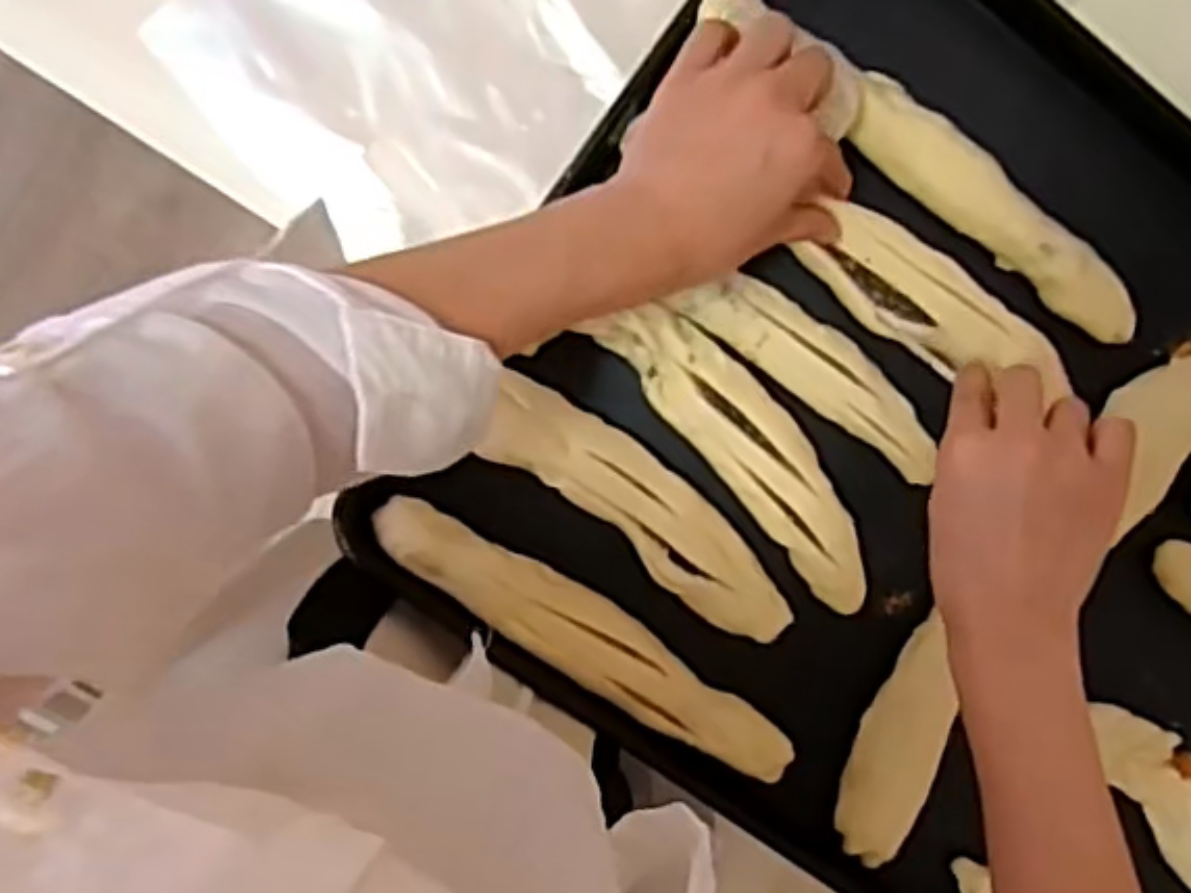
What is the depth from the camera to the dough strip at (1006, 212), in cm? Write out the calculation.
Opposite edges: (859, 99), (1136, 323)
Actual span parallel to the image plane ≈ 17.2 cm
Span in pixels = sqrt((1136 - 859)^2 + (323 - 99)^2) = 356 px
Focal length ≈ 1170 px
Distance = focal length * actual span / span in pixels = 1170 * 17.2 / 356 = 56.5 cm
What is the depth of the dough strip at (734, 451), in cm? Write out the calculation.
Opposite edges: (611, 317), (864, 604)
Actual span parallel to the image plane ≈ 18.4 cm
Span in pixels = sqrt((864 - 611)^2 + (604 - 317)^2) = 383 px
Distance = focal length * actual span / span in pixels = 1170 * 18.4 / 383 = 56.2 cm
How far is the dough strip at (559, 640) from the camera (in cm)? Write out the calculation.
Opposite edges: (379, 507), (789, 765)
Actual span parallel to the image plane ≈ 23.5 cm
Span in pixels = sqrt((789 - 379)^2 + (765 - 507)^2) = 484 px
Distance = focal length * actual span / span in pixels = 1170 * 23.5 / 484 = 56.8 cm
